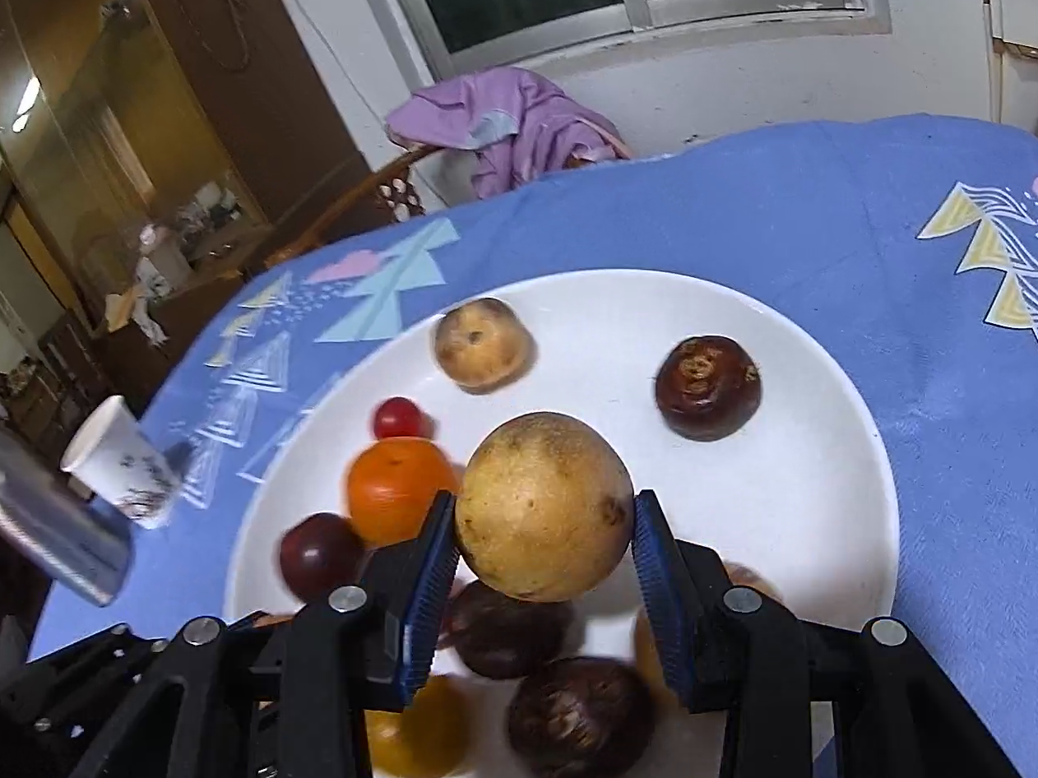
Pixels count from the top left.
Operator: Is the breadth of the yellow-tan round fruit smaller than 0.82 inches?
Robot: No
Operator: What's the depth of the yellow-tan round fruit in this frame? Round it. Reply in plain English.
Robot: It's about 4 inches away.
